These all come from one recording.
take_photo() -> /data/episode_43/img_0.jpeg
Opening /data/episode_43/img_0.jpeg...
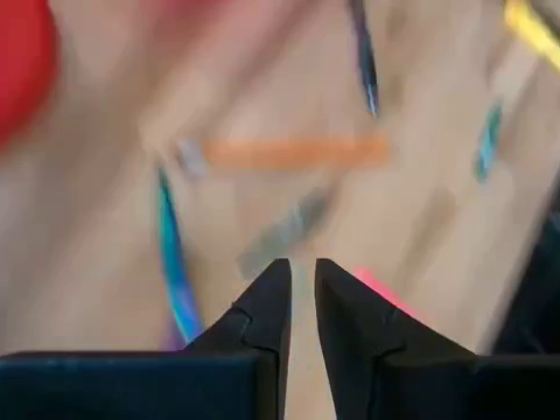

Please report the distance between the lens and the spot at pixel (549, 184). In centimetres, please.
42.2 centimetres
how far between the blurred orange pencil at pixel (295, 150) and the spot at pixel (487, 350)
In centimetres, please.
28.0 centimetres
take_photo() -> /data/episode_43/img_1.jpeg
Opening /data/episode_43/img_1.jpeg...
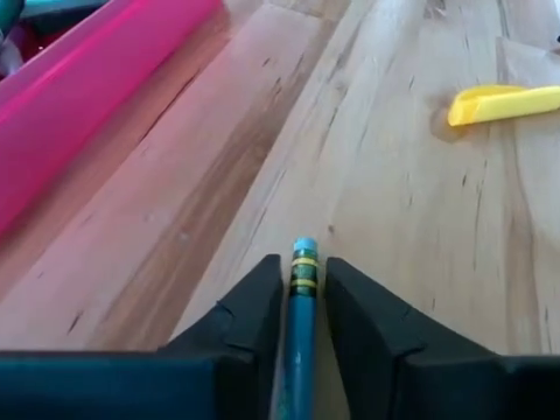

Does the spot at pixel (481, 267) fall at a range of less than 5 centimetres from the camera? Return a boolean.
false
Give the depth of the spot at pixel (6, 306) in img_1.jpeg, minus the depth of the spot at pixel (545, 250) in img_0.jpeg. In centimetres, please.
-32.2 centimetres
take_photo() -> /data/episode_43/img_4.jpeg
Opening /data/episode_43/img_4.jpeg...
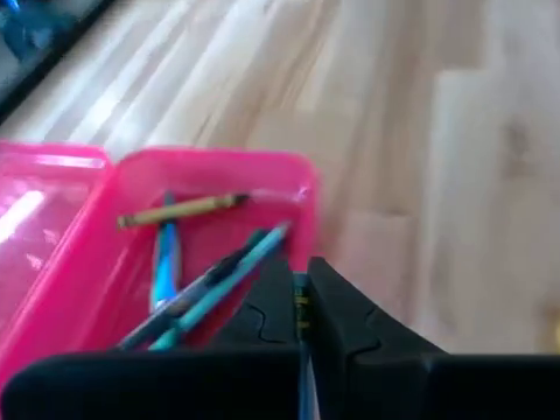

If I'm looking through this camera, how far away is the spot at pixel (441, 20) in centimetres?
34.8 centimetres
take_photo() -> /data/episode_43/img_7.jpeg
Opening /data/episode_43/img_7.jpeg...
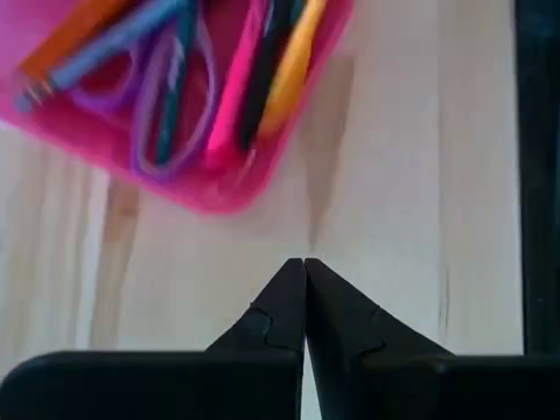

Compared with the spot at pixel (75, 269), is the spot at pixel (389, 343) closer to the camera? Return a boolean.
true
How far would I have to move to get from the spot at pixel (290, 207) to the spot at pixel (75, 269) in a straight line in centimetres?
11.4 centimetres
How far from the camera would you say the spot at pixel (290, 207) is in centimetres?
20.8 centimetres
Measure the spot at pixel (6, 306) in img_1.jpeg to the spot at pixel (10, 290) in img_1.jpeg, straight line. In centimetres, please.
0.4 centimetres
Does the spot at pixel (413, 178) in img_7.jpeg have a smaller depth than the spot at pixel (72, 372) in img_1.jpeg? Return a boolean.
false
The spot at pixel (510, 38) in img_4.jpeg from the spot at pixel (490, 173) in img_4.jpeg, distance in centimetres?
15.2 centimetres
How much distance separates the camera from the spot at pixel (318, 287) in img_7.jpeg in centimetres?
8.5 centimetres
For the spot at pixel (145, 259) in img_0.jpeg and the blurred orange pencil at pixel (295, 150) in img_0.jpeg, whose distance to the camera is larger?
the blurred orange pencil at pixel (295, 150) in img_0.jpeg
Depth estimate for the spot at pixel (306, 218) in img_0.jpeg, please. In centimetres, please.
30.1 centimetres
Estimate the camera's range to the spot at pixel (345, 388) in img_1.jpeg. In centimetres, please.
7.3 centimetres
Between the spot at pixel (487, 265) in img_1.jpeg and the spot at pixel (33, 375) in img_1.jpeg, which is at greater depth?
the spot at pixel (487, 265) in img_1.jpeg
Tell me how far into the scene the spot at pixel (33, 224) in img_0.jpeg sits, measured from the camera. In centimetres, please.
22.7 centimetres
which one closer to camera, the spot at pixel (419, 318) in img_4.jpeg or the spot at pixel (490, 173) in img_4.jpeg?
the spot at pixel (419, 318) in img_4.jpeg
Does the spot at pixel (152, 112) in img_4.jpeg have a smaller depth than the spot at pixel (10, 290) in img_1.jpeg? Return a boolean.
false
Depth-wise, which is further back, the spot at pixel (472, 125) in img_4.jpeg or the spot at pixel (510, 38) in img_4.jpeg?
the spot at pixel (510, 38) in img_4.jpeg
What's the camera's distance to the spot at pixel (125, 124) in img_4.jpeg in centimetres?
35.1 centimetres
